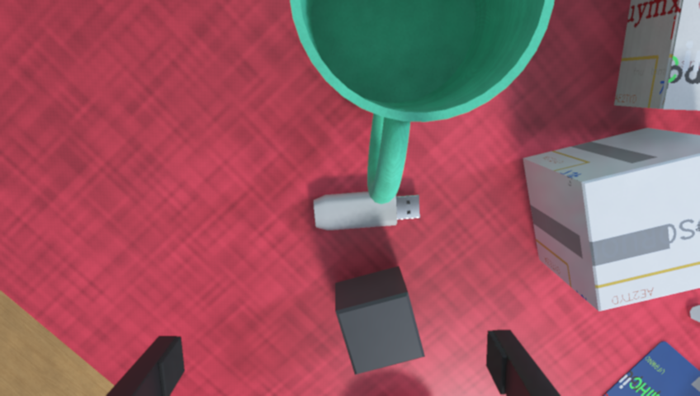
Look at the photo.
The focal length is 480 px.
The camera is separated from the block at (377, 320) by 226 millimeters.
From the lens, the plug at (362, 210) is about 241 millimeters away.
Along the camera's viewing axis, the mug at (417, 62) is 229 millimeters out.
